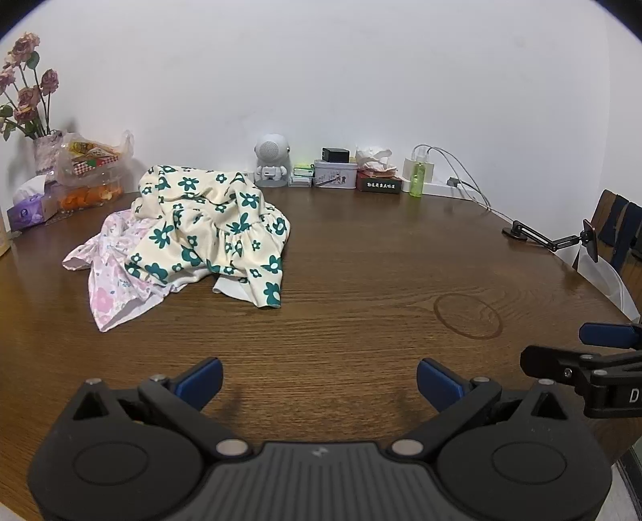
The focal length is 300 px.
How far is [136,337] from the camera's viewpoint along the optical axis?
183 millimetres

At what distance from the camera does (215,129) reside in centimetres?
51.6

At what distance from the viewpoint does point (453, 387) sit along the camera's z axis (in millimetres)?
91

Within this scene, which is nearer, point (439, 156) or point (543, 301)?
point (543, 301)

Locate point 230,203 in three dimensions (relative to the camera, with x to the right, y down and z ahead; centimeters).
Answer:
(-8.7, -7.7, 26.6)

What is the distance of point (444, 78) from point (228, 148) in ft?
1.595

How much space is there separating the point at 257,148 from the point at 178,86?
0.234 meters

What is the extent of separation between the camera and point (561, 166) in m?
0.575

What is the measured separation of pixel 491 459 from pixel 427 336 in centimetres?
17.6

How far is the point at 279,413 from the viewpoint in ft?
0.499

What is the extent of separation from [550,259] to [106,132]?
3.048 ft

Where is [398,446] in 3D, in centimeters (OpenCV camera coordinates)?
(1.7, 3.6, 5.7)

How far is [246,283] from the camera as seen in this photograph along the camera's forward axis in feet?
0.764

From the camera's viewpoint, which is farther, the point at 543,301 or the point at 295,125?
the point at 295,125

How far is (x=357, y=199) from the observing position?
51.9 centimetres

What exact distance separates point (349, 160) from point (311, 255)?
13.82 inches

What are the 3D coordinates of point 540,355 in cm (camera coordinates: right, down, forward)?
(11.2, 3.7, 11.6)

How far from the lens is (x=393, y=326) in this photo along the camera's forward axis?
0.732 feet

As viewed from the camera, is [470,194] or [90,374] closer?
[90,374]

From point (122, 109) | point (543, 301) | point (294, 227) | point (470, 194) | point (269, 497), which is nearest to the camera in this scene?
point (269, 497)

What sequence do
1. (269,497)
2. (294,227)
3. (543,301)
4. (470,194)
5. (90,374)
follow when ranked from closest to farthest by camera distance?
(269,497)
(90,374)
(543,301)
(294,227)
(470,194)

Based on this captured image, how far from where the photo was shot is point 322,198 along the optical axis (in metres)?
0.511

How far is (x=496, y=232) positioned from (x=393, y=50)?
0.416 meters
